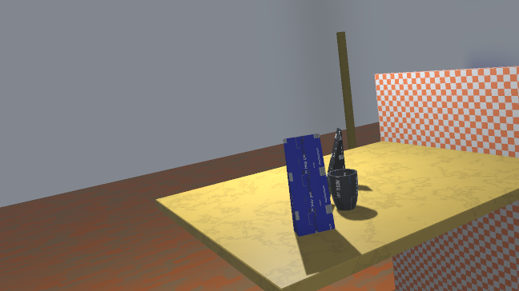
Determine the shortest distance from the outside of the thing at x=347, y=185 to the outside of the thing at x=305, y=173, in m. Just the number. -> 0.07
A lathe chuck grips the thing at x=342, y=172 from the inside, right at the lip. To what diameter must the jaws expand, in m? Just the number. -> 0.06
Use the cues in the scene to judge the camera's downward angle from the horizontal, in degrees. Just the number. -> 10
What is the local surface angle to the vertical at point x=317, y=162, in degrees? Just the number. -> 11
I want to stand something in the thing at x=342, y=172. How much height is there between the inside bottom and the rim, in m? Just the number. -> 0.09
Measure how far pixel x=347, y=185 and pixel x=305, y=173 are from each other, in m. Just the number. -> 0.14
